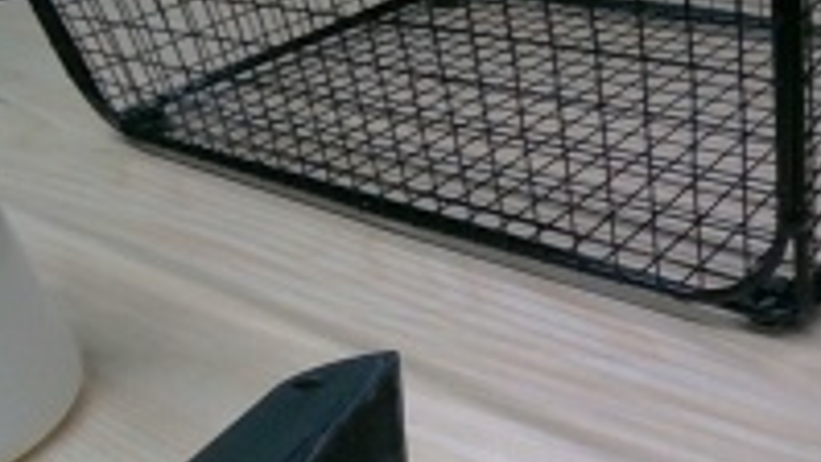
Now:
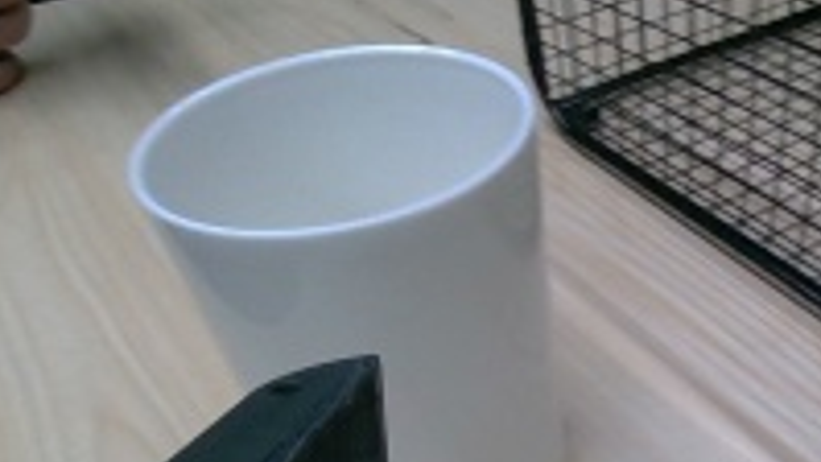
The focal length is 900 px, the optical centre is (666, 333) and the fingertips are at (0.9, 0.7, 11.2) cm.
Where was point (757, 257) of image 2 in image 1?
[315, 189]
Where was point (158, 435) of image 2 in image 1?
out of view
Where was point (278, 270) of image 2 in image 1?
out of view
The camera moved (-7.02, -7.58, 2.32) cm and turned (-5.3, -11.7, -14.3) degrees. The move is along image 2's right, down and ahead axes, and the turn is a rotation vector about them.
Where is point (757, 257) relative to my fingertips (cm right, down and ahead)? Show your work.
In image 1: (315, 189)
Lens distortion: small
Without the rotation = (315, 189) rotated by (5.3, 11.7, 14.3) degrees = (561, 54)
Parallax in y = 54 - 257 = -203 px
Pixels from centre = 54 - 333 = -279 px
Depth = (focal length * move down - pixels from centre * move ahead) / parallax = (900 * (-7.58) - (-279) * 2.32) / (-203) = (-6822 - (-647.28)) / (-203) = -6174.72 / (-203) = 30.4 cm
Right of the camera = (x - centre x) * depth / focal length = (757 - 666) * 30.4 / 900 = 3.1 cm
Down from the camera = (y - centre y) * depth / focal length = (257 - 333) * 30.4 / 900 = -2.6 cm
Offset = (right, down, depth) - fingertips = (3.1, -2.6, 30.4) - (0.9, 0.7, 11.2) = (2.2, -3.3, 19.2) cm
Is that point where the fingertips would close? no
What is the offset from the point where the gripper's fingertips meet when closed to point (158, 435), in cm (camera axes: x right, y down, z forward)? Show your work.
In image 1: out of view, so can't triangulate
Estimated depth: about 24.7 cm
Right of the camera: about -14.1 cm
Down from the camera: about 2.8 cm
Offset = (right, down, depth) - fingertips = (-14.1, 2.8, 24.7) - (0.9, 0.7, 11.2) = (-15.0, 2.1, 13.5) cm
Is that point where the fingertips would close? no
